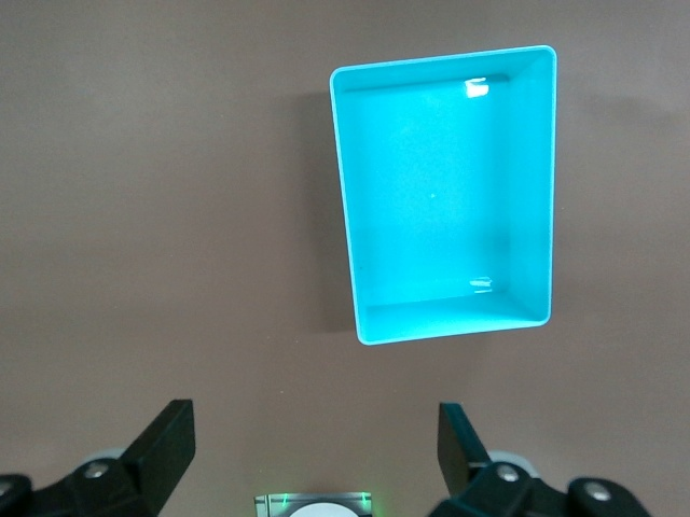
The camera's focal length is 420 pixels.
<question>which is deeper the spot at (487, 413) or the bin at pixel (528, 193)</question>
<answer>spot at (487, 413)</answer>
